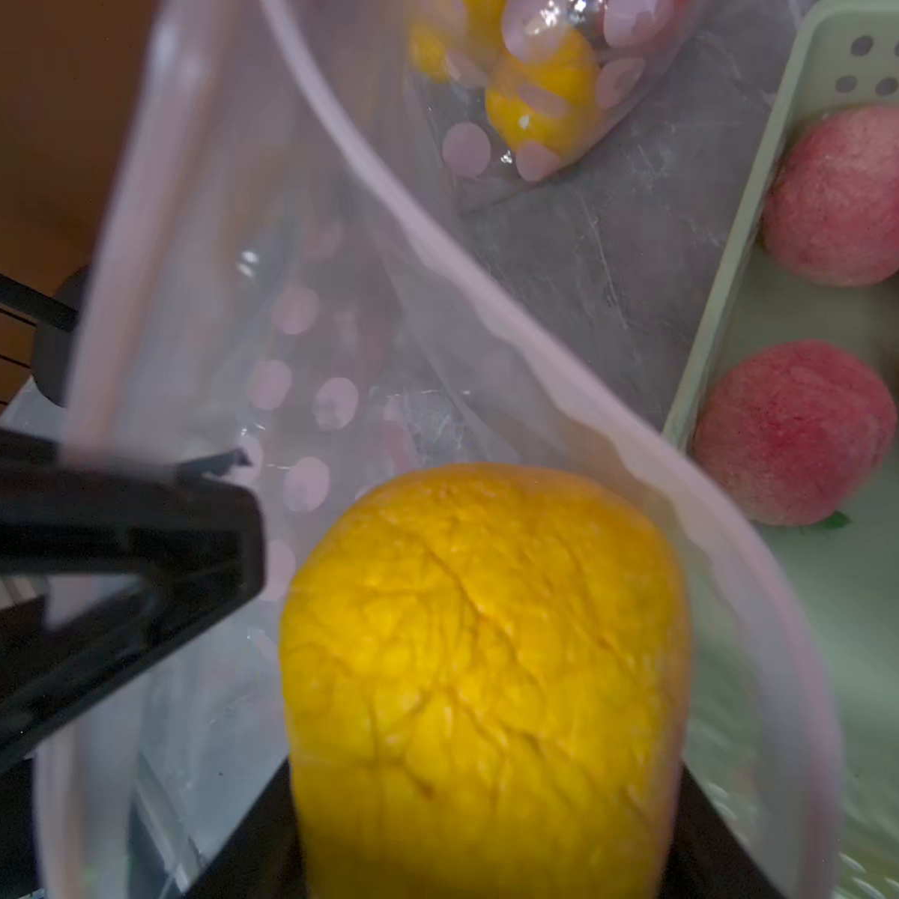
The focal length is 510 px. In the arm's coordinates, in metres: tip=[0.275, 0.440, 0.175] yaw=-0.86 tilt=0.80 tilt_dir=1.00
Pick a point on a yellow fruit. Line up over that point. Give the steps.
Yellow fruit: pixel (486, 622)
Spot straight below the gripper: (486, 727)
Gap right in the image: about 0.011 m
Gap up in the image: about 0.018 m
Image right, in the arm's axes = (cos(yaw), sin(yaw)) = (cos(-0.86), sin(-0.86)) = (0.652, -0.758)
Image up, in the arm's axes = (-sin(yaw), cos(yaw)) = (0.758, 0.652)
Move = gap right * image right + gap up * image up = 0.011 * (0.652, -0.758) + 0.018 * (0.758, 0.652) = (0.021, 0.003) m
Goal = tip + move = (0.275, 0.440) + (0.021, 0.003) = (0.296, 0.443) m
Length of the move = sqrt(0.021^2 + 0.003^2) = 0.021 m
Lined up before moving (within 0.02 m)? 0.021 >= 0.02, so no
